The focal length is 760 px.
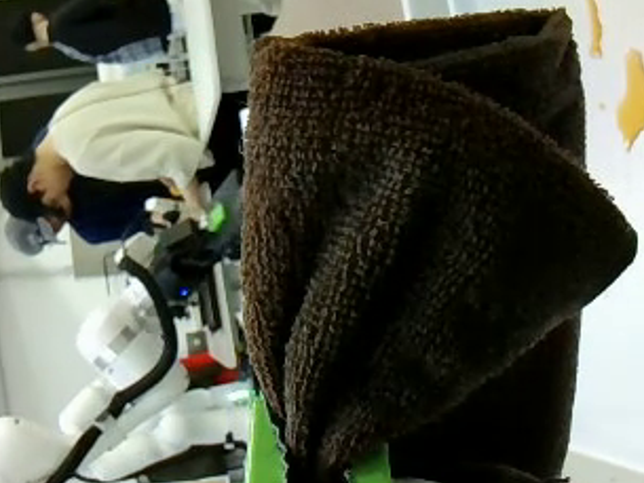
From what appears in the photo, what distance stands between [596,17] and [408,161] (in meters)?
0.248

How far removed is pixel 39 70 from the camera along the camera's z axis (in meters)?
6.073

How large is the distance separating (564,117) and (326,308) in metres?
0.057

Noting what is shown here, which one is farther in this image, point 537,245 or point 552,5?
point 552,5

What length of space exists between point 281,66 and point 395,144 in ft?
0.075

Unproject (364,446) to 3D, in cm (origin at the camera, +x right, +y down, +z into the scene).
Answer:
(0.7, 3.4, 12.5)

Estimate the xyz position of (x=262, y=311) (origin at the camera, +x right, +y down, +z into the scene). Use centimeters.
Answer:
(-1.0, 1.2, 13.2)

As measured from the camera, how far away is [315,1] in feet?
2.620

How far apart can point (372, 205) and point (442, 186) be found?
1.1cm

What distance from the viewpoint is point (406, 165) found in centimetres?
11.6

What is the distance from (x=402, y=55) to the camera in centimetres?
12.6

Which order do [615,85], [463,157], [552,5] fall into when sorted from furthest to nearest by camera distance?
1. [552,5]
2. [615,85]
3. [463,157]

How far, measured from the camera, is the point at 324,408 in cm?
12.5

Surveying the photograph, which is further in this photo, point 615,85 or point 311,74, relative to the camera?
point 615,85

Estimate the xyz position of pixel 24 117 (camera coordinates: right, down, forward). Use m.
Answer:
(-2.480, -1.030, 6.060)

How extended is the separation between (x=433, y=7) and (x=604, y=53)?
170 millimetres

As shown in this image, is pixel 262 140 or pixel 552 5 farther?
pixel 552 5

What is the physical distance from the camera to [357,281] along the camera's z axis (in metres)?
0.121

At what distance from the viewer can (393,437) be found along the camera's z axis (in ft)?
0.410

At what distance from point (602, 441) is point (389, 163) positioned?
0.981 ft

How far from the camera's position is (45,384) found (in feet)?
18.306

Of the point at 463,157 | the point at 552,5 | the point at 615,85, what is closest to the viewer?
the point at 463,157

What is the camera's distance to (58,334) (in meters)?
5.698
